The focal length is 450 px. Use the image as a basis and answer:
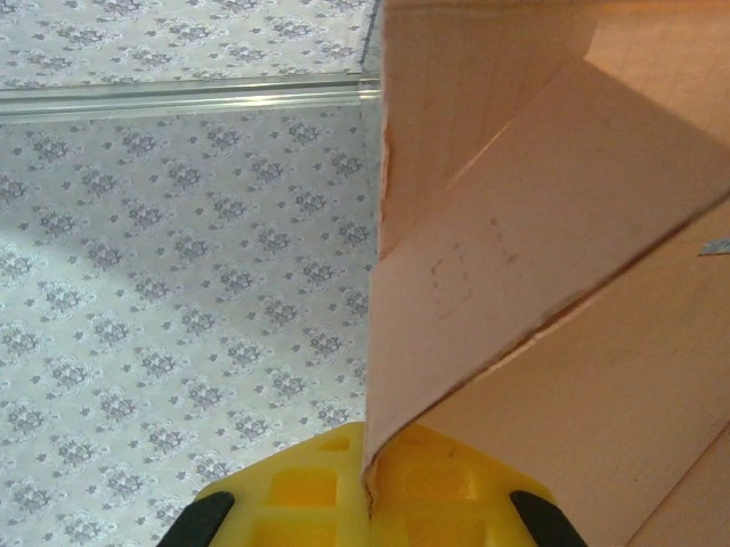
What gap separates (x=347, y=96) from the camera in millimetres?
728

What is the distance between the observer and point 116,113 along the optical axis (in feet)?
2.263

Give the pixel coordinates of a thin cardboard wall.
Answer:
(546, 227)

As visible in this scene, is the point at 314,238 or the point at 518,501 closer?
the point at 518,501

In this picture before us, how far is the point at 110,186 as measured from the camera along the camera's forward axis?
2.263 ft

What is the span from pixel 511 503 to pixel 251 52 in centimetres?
68.7

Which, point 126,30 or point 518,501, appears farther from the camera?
point 126,30

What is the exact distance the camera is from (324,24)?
0.577 m

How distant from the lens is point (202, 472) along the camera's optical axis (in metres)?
0.681

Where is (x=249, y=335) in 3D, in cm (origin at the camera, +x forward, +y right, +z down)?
(70.3, -18.5, 9.7)

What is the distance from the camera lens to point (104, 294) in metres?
0.680

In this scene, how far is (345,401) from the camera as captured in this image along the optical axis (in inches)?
28.13

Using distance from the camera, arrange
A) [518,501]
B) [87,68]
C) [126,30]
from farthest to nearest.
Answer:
[87,68] → [126,30] → [518,501]

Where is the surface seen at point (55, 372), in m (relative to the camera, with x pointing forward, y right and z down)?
(0.664, -0.469, 0.148)

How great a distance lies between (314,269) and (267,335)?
12.9 cm

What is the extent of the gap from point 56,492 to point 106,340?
23.2cm

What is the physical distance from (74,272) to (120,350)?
13.8 centimetres

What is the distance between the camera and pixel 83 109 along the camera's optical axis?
67.8cm
